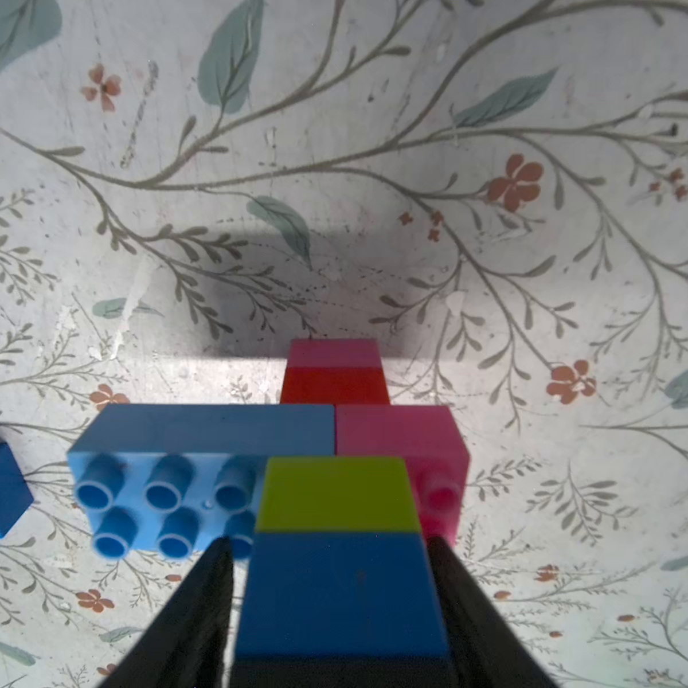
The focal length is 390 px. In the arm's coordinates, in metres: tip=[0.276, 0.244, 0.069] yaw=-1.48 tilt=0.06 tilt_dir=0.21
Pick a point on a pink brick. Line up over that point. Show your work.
Pink brick: at (312, 352)
Where the gripper would land: (337, 406)
Error right in the image ≈ -0.009 m
Error up in the image ≈ 0.027 m
Image right, in the arm's axes = (cos(yaw), sin(yaw)) = (cos(-1.48), sin(-1.48)) = (0.091, -0.996)
Image up, in the arm's axes = (-sin(yaw), cos(yaw)) = (0.996, 0.091)
Move = error right × image right + error up × image up = -0.009 × (0.091, -0.996) + 0.027 × (0.996, 0.091) = (0.026, 0.011) m
Goal = tip + move = (0.276, 0.244) + (0.026, 0.011) = (0.302, 0.255) m
Distance to move = √(0.026² + 0.011²) = 0.028 m
Lined up already (within 0.02 m)? 0.028 ≥ 0.02, so no
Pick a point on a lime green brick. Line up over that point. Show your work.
Lime green brick: at (323, 493)
Where the gripper would land: (337, 406)
Error right in the image ≈ -0.003 m
Error up in the image ≈ 0.025 m, ignoring height (the point only appears below the landing spot because of the viewpoint)
Image right, in the arm's axes = (cos(yaw), sin(yaw)) = (cos(-1.48), sin(-1.48)) = (0.091, -0.996)
Image up, in the arm's axes = (-sin(yaw), cos(yaw)) = (0.996, 0.091)
Move = error right × image right + error up × image up = -0.003 × (0.091, -0.996) + 0.025 × (0.996, 0.091) = (0.025, 0.005) m
Goal = tip + move = (0.276, 0.244) + (0.025, 0.005) = (0.301, 0.249) m
Distance to move = √(0.025² + 0.005²) = 0.025 m
Lined up already (within 0.02 m)? 0.025 ≥ 0.02, so no
